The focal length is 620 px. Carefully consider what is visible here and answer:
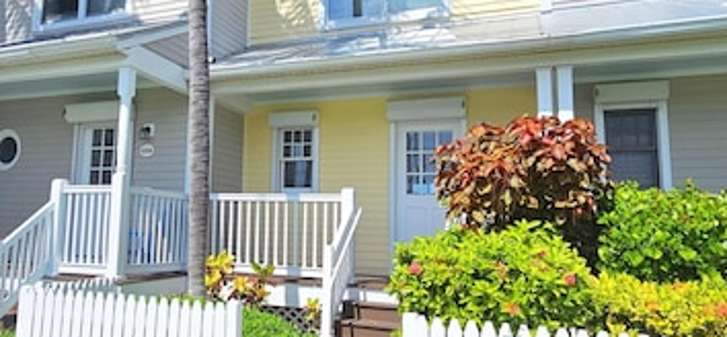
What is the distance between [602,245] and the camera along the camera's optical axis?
223 inches

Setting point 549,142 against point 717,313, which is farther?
point 549,142

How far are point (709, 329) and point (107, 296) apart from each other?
13.8 ft

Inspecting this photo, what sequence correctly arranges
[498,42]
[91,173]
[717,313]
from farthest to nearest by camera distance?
[91,173], [498,42], [717,313]

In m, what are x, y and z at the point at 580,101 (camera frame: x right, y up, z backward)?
(2.76, 0.88, -8.53)

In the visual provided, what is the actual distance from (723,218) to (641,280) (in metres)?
0.80

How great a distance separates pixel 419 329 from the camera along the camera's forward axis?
13.5 feet

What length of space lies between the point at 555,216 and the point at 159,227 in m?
4.66

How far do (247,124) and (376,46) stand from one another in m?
2.73

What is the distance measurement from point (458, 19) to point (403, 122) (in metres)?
1.75

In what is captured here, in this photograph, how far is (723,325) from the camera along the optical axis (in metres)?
4.08

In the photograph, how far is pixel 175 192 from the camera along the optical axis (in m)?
8.16

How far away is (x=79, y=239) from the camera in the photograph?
7010 millimetres

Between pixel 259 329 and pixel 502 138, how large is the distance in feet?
9.17

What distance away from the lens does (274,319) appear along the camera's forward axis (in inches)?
233

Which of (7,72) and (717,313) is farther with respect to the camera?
(7,72)

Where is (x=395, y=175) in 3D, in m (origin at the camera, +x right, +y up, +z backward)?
(0.41, -0.09, -8.93)

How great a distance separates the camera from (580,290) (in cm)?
433

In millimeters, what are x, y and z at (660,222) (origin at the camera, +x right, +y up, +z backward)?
(2363, -431, -5455)

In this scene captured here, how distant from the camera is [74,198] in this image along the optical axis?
23.2 feet

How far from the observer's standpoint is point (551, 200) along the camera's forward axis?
18.5 feet

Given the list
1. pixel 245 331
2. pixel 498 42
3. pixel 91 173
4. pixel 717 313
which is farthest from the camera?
pixel 91 173

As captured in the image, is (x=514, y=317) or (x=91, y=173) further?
(x=91, y=173)
